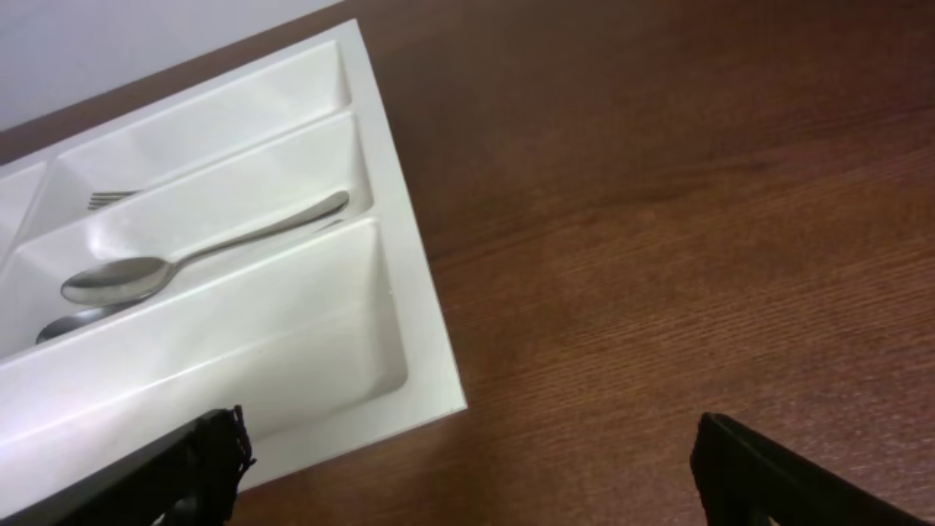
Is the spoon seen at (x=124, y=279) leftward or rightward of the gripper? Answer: left
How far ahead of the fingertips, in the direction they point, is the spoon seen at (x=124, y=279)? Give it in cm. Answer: 20 centimeters
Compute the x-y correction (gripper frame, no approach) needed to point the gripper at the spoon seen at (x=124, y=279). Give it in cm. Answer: left: 22 centimeters / down: 7 centimeters
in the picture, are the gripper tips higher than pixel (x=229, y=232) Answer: no
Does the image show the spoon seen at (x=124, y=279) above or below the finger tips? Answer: above
